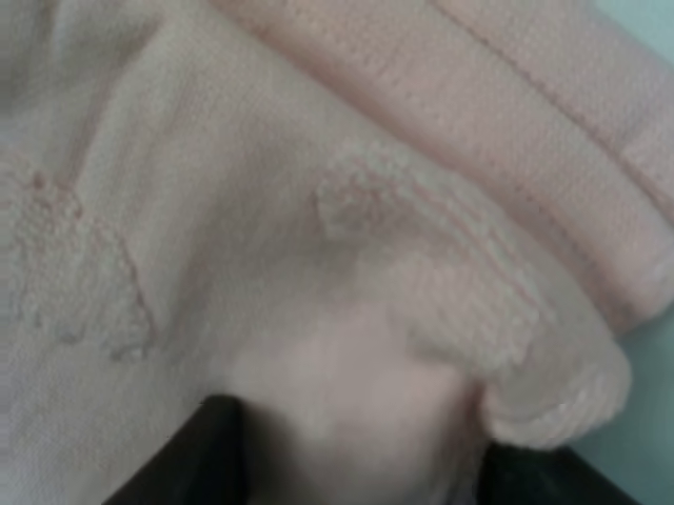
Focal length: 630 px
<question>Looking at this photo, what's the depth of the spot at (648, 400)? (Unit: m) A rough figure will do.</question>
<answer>0.11 m</answer>
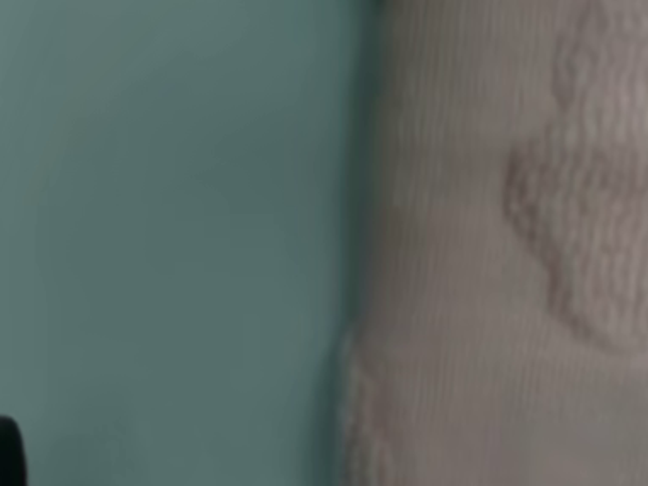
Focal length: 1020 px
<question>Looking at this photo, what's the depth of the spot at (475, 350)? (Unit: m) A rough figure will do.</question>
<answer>0.14 m</answer>
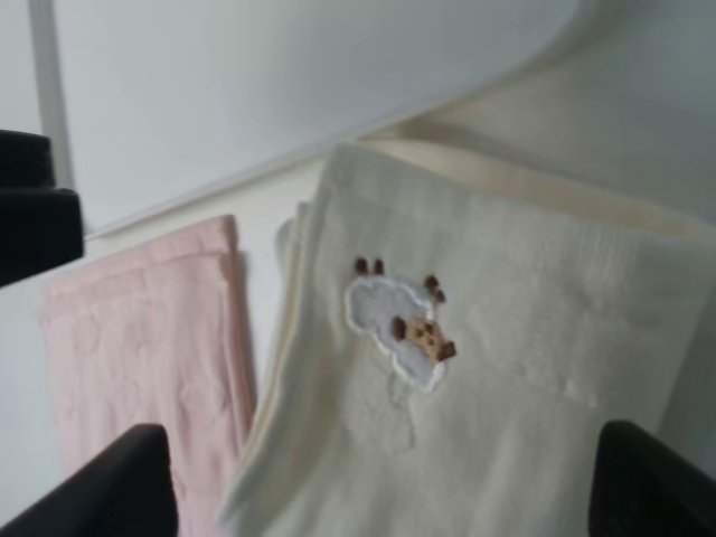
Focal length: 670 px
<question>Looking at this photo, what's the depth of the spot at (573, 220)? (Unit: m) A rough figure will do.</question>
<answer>0.19 m</answer>
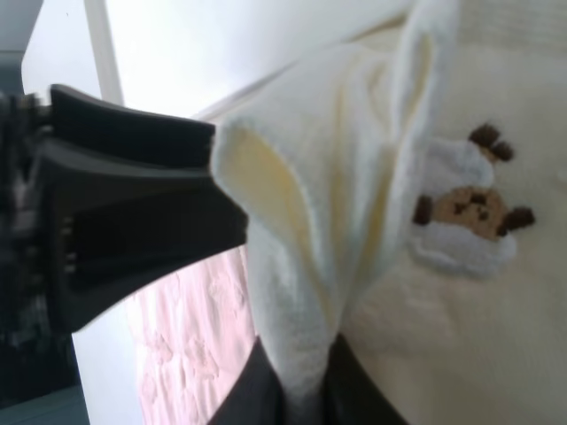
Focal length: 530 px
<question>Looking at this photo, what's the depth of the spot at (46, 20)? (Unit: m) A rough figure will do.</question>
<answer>0.58 m</answer>
